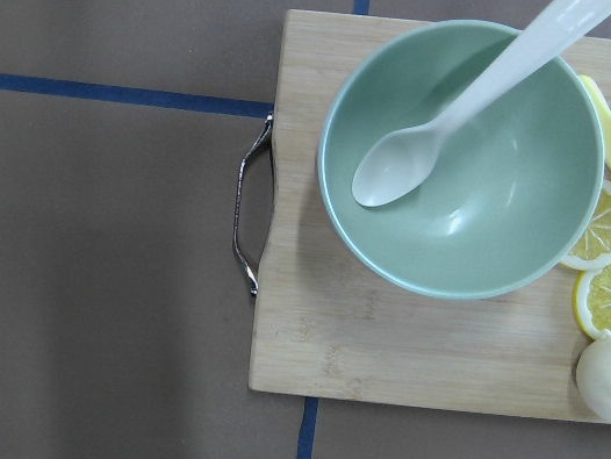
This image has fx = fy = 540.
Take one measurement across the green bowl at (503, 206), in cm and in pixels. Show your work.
Physical size ≈ 13.5 cm
Edge pixels: (342, 86), (579, 235)
Size in pixels = sqrt((579 - 342)^2 + (235 - 86)^2) = 280 px
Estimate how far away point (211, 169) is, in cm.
35.0
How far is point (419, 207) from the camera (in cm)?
31.4
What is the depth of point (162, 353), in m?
0.358
